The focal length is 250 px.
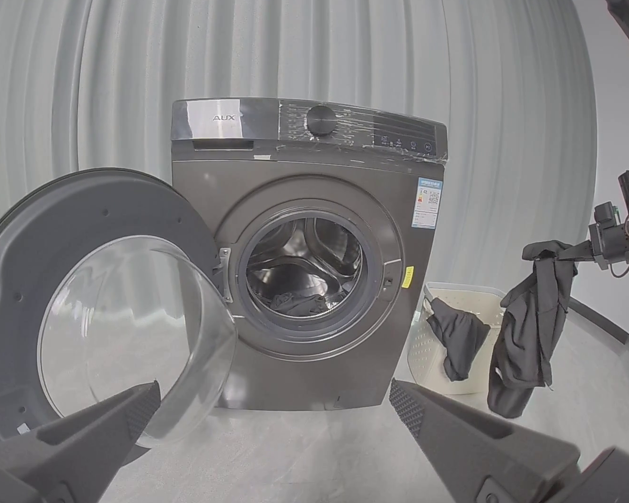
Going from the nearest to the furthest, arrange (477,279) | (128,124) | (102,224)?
(102,224) → (128,124) → (477,279)

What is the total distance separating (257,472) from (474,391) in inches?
32.91

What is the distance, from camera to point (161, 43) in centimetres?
68.1

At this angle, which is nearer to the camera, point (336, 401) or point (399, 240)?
point (399, 240)

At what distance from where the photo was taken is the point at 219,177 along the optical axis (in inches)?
17.92

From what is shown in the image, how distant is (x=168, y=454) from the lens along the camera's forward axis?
1.505 feet

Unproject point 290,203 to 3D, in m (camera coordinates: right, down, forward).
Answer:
(-0.049, -0.101, 0.508)

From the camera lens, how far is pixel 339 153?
0.48 m

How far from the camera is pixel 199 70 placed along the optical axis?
0.78m

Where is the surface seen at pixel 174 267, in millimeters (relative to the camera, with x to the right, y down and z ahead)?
(-211, 24, 333)

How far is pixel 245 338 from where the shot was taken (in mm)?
579

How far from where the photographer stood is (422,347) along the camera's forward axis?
2.851ft

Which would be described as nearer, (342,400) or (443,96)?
(342,400)

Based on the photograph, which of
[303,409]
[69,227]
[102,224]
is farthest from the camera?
[303,409]

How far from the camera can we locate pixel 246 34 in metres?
0.78

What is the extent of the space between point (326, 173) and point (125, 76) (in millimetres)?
997

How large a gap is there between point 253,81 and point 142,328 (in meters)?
0.95

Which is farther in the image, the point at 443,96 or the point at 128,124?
the point at 443,96

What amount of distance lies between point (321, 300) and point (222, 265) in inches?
12.80

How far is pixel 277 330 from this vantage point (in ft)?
1.93

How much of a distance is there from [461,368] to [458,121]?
1.08 metres

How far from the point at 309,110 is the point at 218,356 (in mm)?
482

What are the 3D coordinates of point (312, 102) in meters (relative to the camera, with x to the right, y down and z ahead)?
(0.004, -0.294, 0.448)
